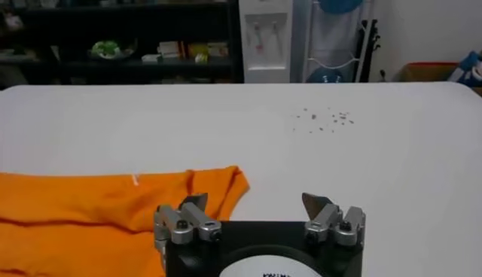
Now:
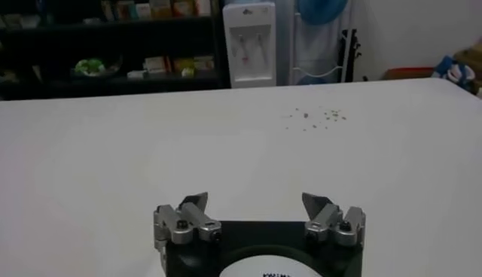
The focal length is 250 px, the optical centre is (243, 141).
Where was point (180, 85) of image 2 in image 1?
[193, 70]
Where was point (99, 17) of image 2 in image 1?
out of view
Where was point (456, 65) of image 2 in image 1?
[481, 63]
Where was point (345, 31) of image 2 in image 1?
[365, 22]
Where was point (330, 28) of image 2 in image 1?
[350, 18]
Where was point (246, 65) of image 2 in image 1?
[260, 53]
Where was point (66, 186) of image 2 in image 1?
[81, 174]
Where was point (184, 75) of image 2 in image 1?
[197, 61]
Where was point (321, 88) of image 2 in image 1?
[333, 87]
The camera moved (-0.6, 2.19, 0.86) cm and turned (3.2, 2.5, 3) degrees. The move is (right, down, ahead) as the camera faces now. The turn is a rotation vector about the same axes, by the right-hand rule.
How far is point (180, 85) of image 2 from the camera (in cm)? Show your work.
In image 1: (193, 70)
Lens distortion: small
With the camera's turn undone = (193, 70) rotated by (-3.2, -2.5, -3) degrees = (179, 87)
Disparity in y = 87 - 85 = 2 px, too small to triangulate
Depth by eye ≈ 198.7 cm
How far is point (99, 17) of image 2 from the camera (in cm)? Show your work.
In image 1: out of view, so can't triangulate
Depth by eye ≈ 180.5 cm
